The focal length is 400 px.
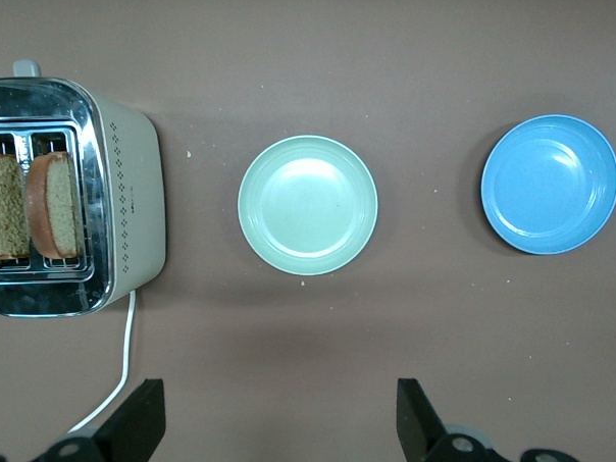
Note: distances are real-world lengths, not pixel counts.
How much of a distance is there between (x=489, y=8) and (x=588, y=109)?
205 millimetres

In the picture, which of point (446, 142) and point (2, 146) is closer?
point (2, 146)

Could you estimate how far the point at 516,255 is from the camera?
1.942ft

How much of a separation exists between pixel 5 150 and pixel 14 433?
0.485m

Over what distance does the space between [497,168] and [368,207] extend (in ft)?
0.631

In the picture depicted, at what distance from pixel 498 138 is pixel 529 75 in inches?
3.81

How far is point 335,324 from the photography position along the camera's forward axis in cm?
60.4

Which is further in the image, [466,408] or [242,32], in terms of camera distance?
[466,408]

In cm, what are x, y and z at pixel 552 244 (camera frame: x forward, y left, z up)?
(57.5, -35.8, -2.0)

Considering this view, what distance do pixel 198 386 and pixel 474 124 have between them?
576mm

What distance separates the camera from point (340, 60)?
0.563 metres

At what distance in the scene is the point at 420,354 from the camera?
0.609m

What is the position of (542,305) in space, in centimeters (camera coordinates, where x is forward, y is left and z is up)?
(60.0, -35.9, -11.4)

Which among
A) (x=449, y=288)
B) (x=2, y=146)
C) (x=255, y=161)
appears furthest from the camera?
(x=449, y=288)

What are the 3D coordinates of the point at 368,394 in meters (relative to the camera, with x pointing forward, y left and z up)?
(0.616, -0.096, -0.257)

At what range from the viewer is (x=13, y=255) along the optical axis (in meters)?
0.408

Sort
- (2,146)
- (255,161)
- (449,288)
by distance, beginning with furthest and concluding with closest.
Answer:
(449,288)
(255,161)
(2,146)

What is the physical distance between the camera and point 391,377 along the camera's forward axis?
61.3cm

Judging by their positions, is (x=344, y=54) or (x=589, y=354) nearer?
(x=344, y=54)

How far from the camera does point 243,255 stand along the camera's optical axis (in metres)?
0.593

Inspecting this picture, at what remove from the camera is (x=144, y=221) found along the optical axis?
49.7cm

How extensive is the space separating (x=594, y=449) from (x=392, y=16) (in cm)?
73.9

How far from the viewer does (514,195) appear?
1.874 ft
